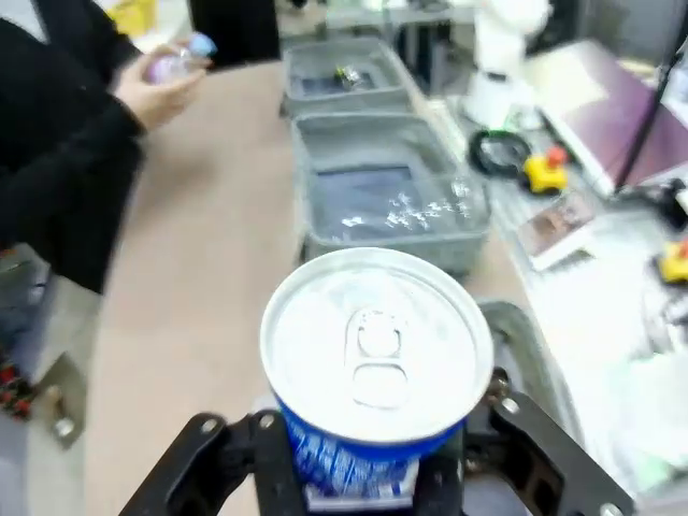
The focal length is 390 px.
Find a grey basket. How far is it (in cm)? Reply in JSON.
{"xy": [438, 223], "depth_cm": 43.1}
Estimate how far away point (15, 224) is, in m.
0.42
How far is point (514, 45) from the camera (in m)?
0.73
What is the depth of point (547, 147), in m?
0.86
